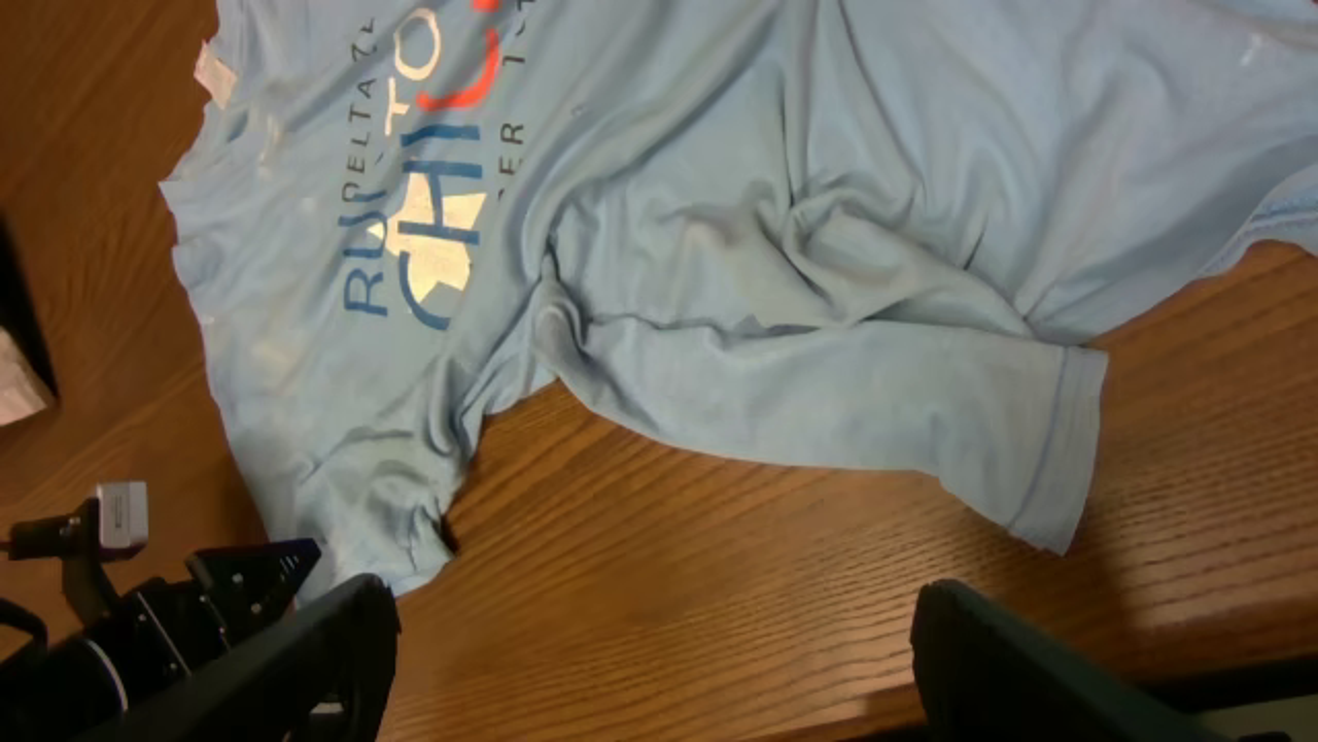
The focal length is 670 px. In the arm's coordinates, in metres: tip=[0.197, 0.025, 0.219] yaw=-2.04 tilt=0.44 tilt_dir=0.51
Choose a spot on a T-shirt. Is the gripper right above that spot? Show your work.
T-shirt: at (785, 217)
Going straight down, the gripper lands at: (840, 359)
Error right in the picture ≈ -0.029 m
Error up in the picture ≈ 0.063 m
Picture right, in the arm's axes = (cos(yaw), sin(yaw)) = (cos(-2.04), sin(-2.04)) = (-0.452, -0.892)
Picture up, in the arm's axes = (-sin(yaw), cos(yaw)) = (0.892, -0.452)
Move = error right · picture right + error up · picture up = -0.029 · (-0.452, -0.892) + 0.063 · (0.892, -0.452) = (0.069, -0.003) m
Target = tip + move = (0.197, 0.025) + (0.069, -0.003) = (0.266, 0.022) m
Length of the move = √(0.069² + (-0.003)²) = 0.069 m
Lined up (within 0.02 m)? 0.069 ≥ 0.02, so no
